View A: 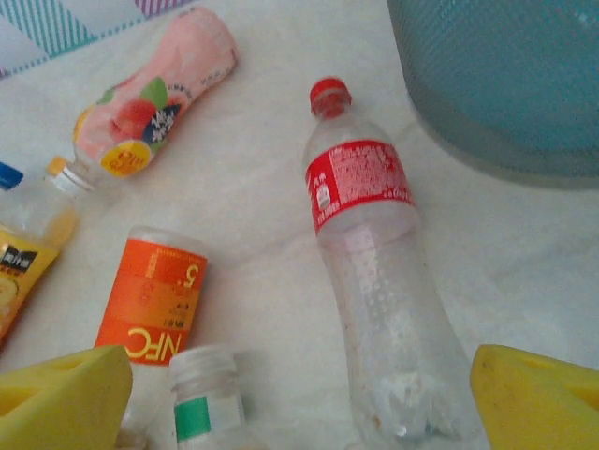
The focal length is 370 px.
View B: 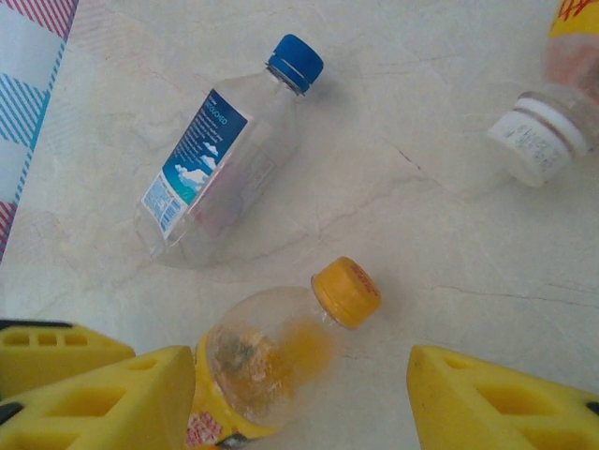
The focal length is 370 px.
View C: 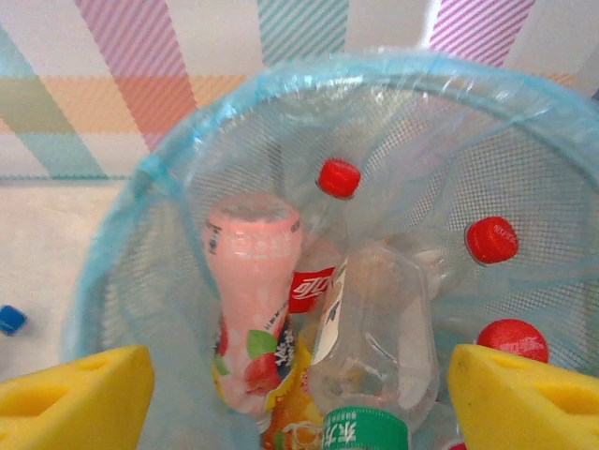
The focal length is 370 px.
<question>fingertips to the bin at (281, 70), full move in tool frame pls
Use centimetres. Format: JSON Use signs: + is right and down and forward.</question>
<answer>{"right_cm": -1.0, "down_cm": -5.9, "forward_cm": 16.5}</answer>
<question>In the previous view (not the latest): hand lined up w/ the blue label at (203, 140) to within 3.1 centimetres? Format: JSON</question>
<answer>{"estimate": false}</answer>
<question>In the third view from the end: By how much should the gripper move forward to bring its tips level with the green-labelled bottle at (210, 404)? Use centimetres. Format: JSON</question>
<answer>{"estimate_cm": 7.4}</answer>
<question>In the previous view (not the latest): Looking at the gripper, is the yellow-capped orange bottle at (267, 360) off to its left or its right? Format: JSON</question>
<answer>{"estimate": "left"}</answer>
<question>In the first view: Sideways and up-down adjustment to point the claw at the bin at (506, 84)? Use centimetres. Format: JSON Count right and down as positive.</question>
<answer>{"right_cm": 9.9, "down_cm": -5.6}</answer>
